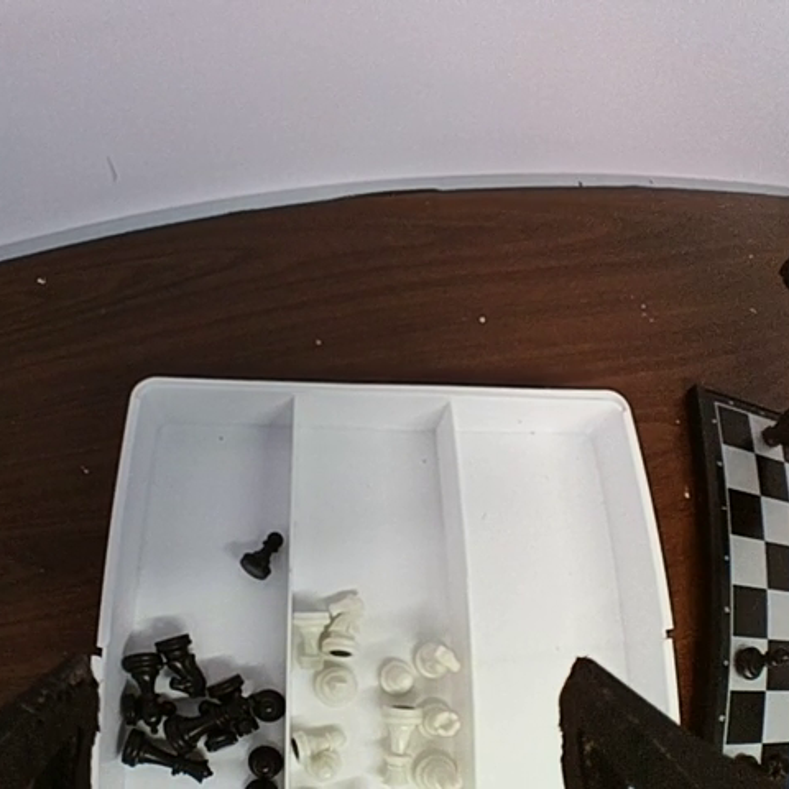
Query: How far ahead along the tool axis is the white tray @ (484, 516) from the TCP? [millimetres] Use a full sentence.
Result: The along-axis distance from the fingertips to the white tray @ (484, 516) works out to 174 mm.
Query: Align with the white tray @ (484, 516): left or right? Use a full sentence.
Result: Compared with the jaws, the white tray @ (484, 516) is off to the right.
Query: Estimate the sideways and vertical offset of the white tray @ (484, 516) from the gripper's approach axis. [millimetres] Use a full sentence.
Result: Move the gripper 82 mm to the right and 83 mm down.
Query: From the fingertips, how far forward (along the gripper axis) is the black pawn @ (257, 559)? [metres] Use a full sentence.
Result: For the fingertips to be even with the black pawn @ (257, 559), the arm must advance 0.142 m.
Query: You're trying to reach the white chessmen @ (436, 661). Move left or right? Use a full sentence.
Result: Relative to the gripper, the white chessmen @ (436, 661) is on the right.
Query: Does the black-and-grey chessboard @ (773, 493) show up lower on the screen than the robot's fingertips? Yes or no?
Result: No.
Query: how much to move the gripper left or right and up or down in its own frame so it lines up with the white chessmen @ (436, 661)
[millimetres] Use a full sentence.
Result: The gripper should go 47 mm to the right and 110 mm down.
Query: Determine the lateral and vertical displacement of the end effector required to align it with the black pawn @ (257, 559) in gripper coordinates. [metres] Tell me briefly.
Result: It's 0.036 m to the left and 0.085 m down.
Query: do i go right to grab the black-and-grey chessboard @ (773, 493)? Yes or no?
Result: yes
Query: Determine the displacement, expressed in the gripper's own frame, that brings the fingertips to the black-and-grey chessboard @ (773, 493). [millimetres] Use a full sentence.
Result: Move the gripper 296 mm to the right, 81 mm down and 176 mm forward.
